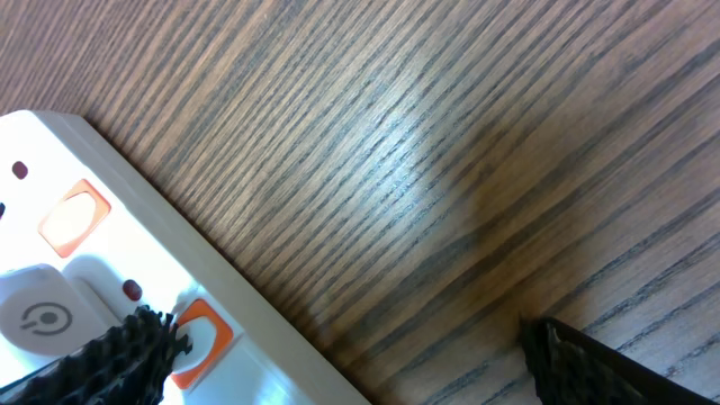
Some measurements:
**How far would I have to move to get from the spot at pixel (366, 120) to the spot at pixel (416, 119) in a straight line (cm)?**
1.5

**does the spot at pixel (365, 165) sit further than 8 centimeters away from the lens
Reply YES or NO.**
YES

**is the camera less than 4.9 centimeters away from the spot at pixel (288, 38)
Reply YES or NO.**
NO

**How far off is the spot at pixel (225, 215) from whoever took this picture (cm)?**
12.2

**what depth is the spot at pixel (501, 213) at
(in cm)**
9.7

